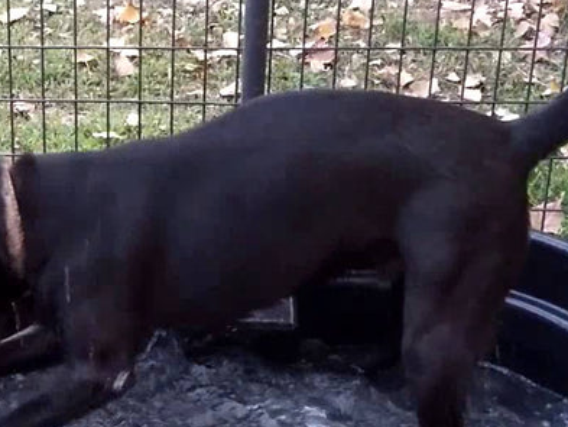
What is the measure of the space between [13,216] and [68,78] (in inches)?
85.6

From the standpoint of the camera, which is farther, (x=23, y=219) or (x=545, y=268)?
(x=545, y=268)

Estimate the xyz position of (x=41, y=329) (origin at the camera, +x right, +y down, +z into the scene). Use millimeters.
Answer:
(-573, 274, 3000)

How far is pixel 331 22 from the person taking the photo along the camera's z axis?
5283 mm

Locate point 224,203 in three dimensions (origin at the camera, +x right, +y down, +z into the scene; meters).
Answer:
(-0.13, -0.02, 2.72)

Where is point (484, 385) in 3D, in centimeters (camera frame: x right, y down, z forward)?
(52, 45, 345)

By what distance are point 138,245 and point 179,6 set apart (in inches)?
113

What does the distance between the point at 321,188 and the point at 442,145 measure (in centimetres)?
26

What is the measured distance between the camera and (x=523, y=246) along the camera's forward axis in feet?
9.08

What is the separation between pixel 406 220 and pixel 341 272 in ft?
0.85

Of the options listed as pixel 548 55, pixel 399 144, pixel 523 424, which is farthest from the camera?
pixel 548 55

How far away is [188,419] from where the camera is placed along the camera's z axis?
10.7ft

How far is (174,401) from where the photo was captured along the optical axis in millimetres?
3326

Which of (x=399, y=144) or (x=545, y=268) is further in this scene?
(x=545, y=268)

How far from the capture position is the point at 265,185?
271 cm

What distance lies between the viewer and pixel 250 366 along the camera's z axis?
347cm

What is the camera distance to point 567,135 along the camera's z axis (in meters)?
2.72

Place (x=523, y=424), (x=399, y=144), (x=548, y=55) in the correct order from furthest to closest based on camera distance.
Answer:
(x=548, y=55) → (x=523, y=424) → (x=399, y=144)

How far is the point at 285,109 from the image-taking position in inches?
109

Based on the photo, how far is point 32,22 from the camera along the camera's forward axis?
521cm

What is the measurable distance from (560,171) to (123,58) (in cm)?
167

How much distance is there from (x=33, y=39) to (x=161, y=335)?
6.80 ft

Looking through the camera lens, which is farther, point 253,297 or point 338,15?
point 338,15
